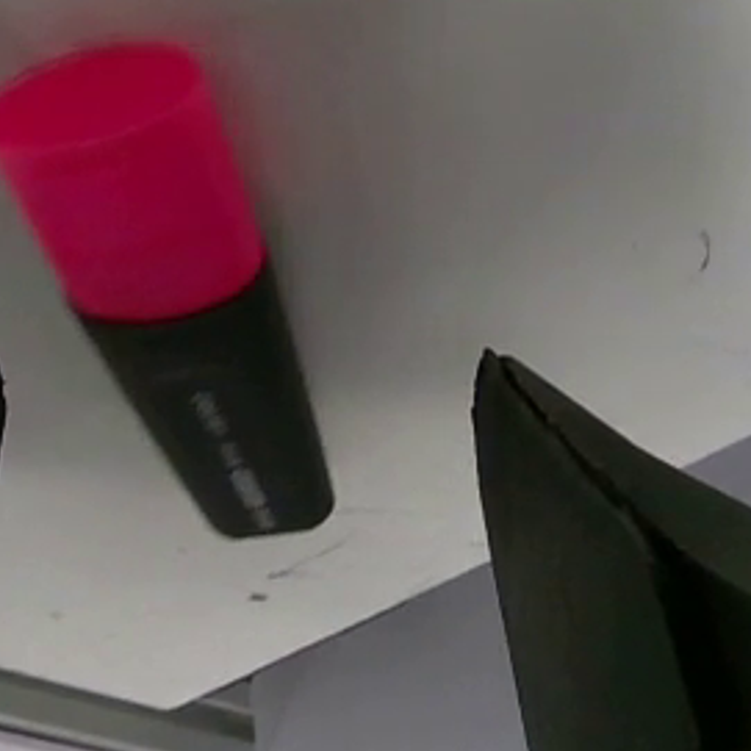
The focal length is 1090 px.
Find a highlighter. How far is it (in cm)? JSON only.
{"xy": [106, 142], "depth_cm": 12.2}
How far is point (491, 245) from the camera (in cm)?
15.9
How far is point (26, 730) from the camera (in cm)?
30.4
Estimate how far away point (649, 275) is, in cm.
16.6
